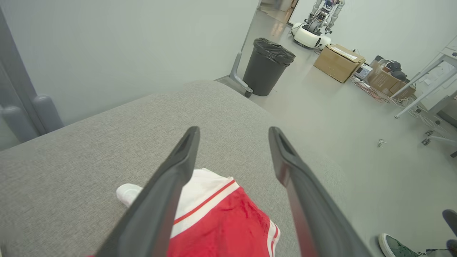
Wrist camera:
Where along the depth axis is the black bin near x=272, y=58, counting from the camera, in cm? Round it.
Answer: 108
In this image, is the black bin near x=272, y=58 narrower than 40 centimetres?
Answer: Yes
